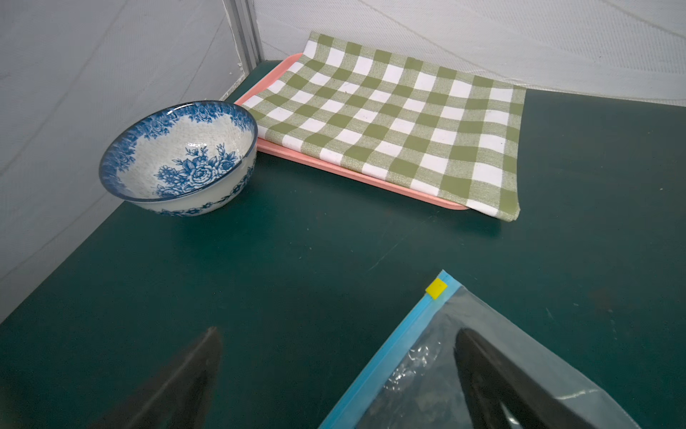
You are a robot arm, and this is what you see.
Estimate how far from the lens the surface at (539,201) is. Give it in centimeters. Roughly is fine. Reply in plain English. Looks like 22 centimeters.
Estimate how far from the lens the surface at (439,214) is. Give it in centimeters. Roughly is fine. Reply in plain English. Looks like 22 centimeters.
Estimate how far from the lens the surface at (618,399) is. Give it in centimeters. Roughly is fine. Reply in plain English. Looks like 14 centimeters.
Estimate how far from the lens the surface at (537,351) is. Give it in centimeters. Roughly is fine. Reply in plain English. Looks like 15 centimeters.
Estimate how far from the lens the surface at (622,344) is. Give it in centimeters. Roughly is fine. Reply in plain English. Looks like 15 centimeters.
